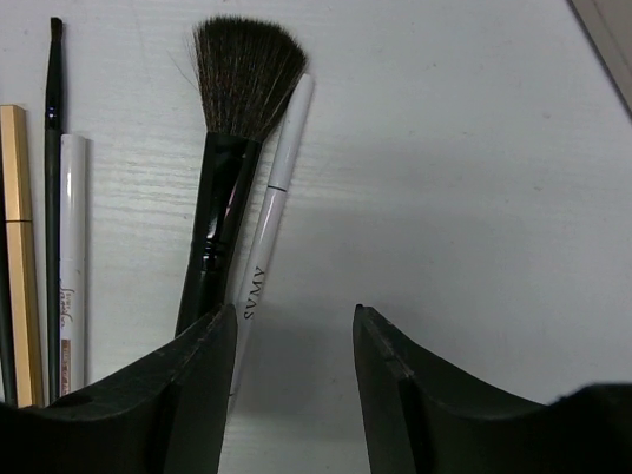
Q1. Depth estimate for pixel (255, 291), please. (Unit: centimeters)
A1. 16.2 centimeters

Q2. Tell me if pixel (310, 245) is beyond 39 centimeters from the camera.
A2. no

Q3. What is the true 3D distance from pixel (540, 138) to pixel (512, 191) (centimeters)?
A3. 2.1 centimeters

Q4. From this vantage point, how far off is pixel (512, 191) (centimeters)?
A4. 16.7 centimeters

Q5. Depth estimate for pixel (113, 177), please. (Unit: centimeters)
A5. 15.9 centimeters

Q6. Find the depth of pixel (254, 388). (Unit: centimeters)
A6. 16.3 centimeters

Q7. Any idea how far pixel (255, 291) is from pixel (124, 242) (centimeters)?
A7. 4.9 centimeters

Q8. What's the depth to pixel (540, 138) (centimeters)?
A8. 16.7 centimeters

